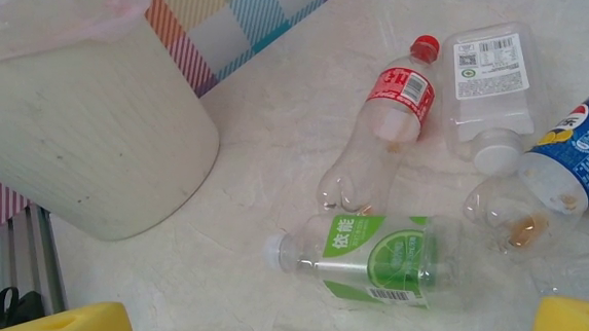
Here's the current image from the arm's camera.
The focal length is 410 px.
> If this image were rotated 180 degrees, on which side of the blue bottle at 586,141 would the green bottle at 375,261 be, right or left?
right
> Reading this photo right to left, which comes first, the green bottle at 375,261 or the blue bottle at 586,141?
the blue bottle
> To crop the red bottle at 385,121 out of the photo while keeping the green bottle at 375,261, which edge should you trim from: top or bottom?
top
